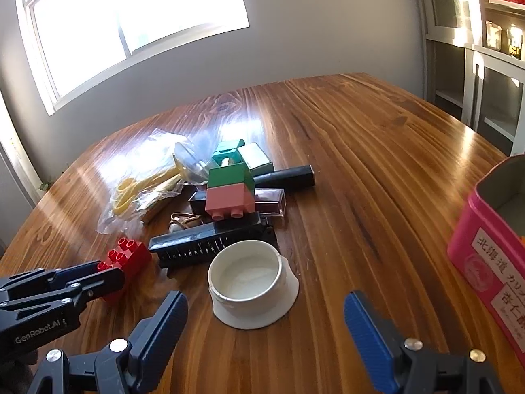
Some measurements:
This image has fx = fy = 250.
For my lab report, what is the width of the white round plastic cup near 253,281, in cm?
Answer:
5.7 cm.
